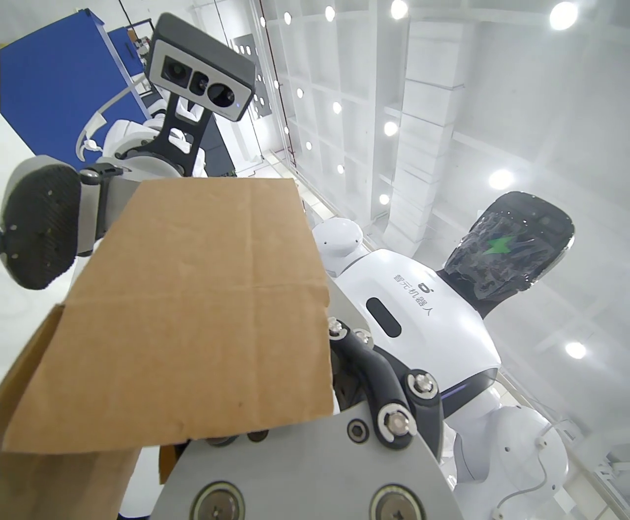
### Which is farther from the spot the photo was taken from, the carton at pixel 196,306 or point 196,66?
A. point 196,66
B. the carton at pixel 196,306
A.

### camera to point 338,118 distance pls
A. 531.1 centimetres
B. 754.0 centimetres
A.

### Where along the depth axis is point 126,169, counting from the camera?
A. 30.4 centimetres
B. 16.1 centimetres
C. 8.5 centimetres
B.

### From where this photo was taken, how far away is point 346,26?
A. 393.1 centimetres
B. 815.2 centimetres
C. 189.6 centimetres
A.

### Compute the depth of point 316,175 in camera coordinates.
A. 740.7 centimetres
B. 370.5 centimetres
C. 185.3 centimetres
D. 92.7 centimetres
A.

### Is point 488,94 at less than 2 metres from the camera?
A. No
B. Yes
A.

